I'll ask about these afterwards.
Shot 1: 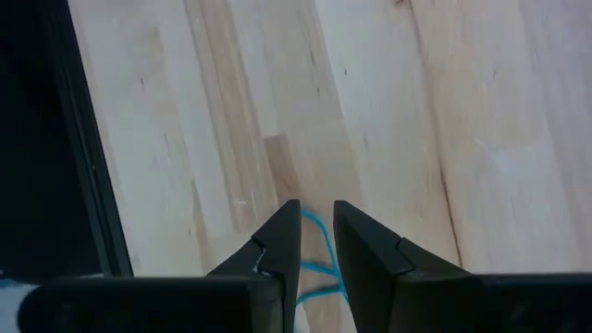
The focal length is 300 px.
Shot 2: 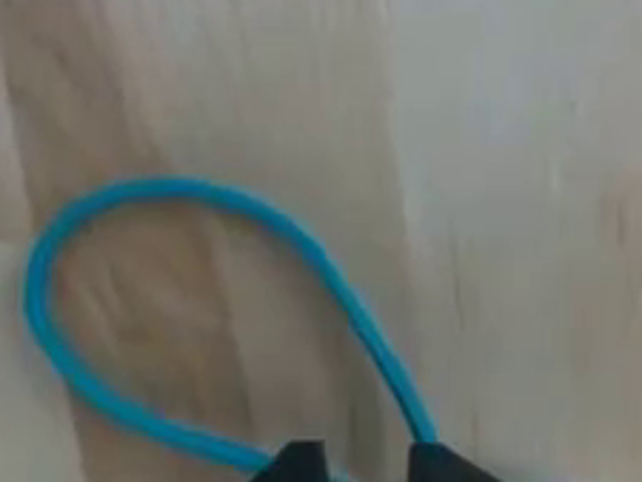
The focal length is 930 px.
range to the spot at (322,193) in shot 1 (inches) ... 6.2
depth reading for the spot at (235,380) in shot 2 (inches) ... 4.5
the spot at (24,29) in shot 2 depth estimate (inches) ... 4.3
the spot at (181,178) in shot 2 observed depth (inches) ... 4.3
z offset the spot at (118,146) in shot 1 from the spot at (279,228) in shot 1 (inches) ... 3.8
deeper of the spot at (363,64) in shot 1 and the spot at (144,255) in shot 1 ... spot at (144,255) in shot 1
